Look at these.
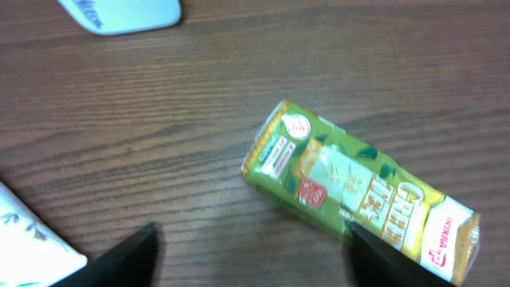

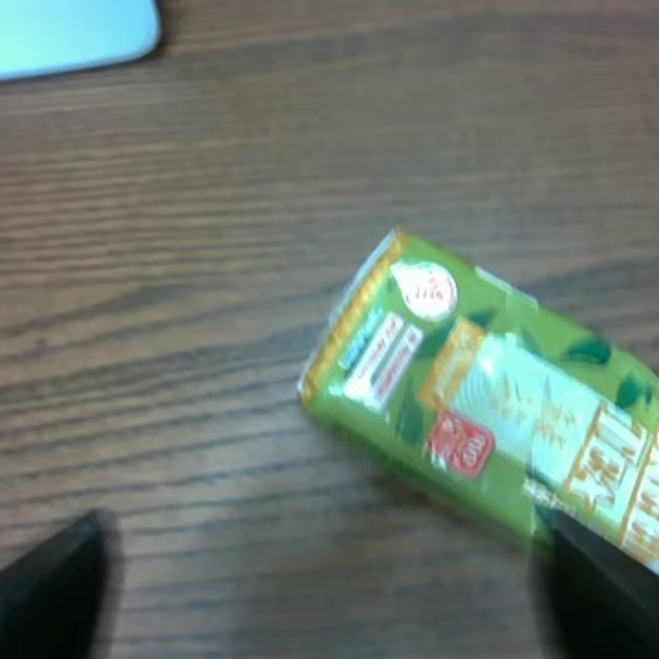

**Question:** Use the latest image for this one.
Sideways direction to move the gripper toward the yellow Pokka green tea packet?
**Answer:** right

